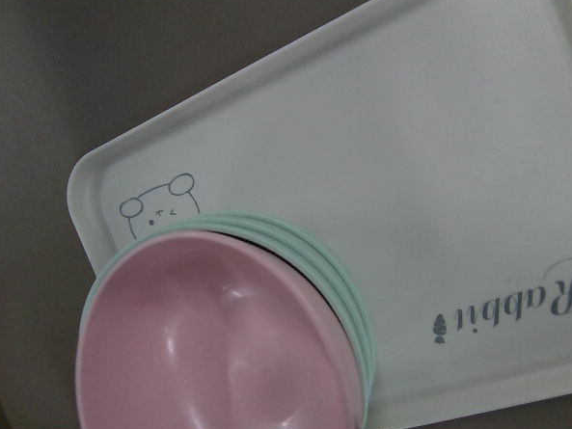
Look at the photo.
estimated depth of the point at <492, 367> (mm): 241
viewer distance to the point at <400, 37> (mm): 229
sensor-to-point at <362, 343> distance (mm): 250
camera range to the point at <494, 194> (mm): 227
